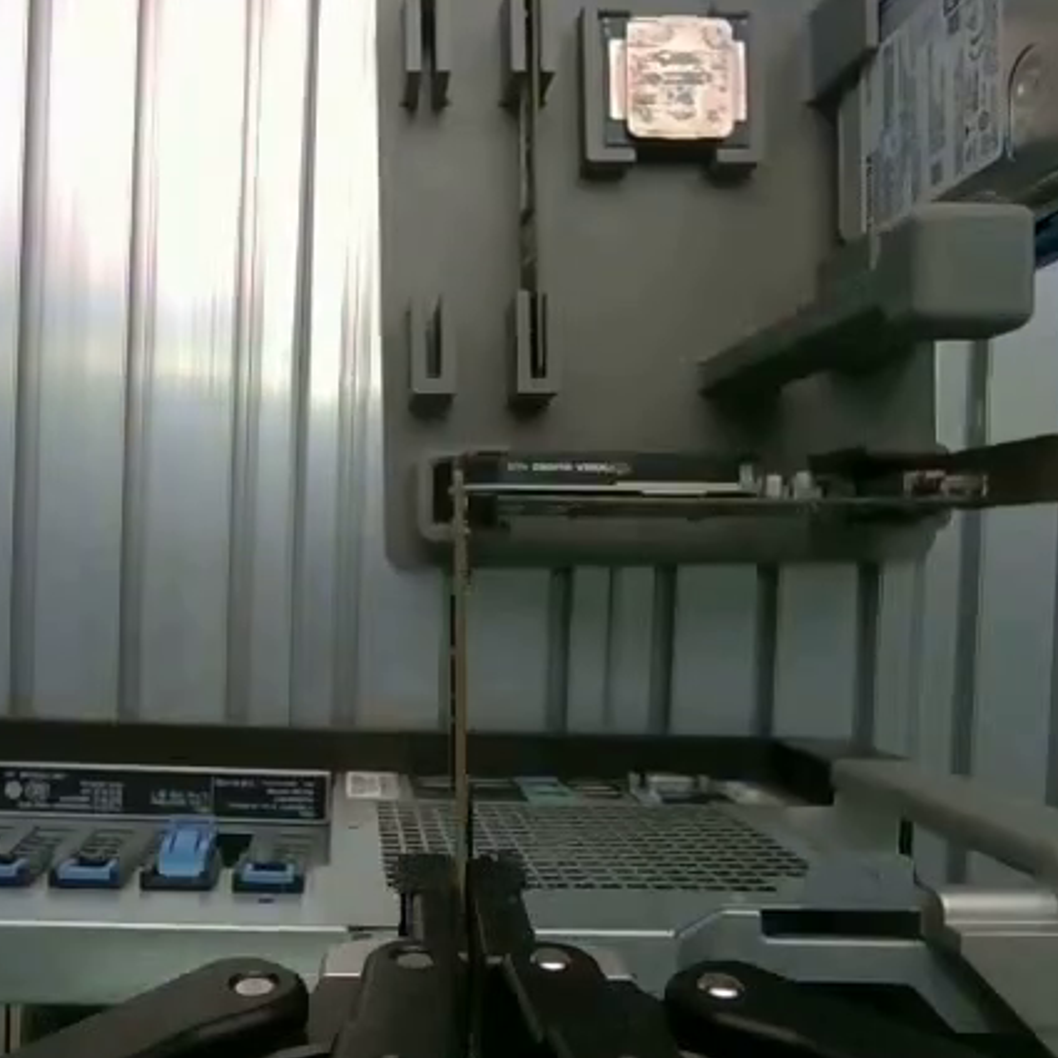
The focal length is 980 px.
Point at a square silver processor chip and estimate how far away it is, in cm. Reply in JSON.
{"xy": [683, 58], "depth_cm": 34.1}
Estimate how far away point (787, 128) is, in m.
0.357
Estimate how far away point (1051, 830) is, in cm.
22.7
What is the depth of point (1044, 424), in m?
0.373
